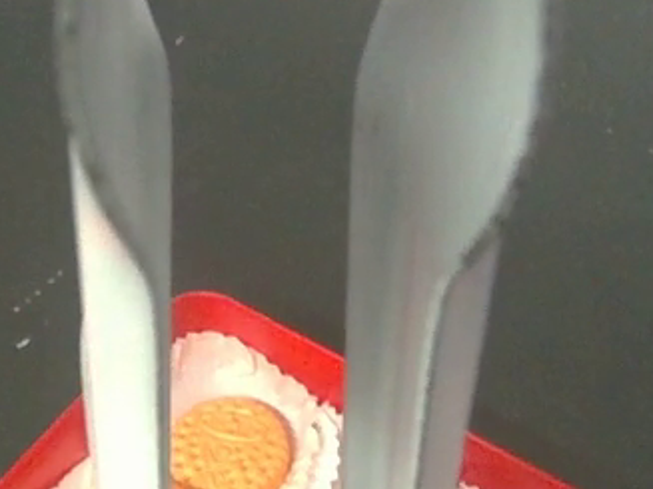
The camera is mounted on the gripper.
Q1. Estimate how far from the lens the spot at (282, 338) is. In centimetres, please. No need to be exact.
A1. approximately 32 centimetres

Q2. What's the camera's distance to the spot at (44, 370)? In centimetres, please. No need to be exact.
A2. approximately 37 centimetres

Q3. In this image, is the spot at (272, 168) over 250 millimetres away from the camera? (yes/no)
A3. yes

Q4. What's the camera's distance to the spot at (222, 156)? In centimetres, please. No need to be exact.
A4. approximately 46 centimetres

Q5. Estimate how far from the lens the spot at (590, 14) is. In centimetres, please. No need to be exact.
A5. approximately 53 centimetres

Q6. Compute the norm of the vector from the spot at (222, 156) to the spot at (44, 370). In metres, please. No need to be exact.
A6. approximately 0.15 metres

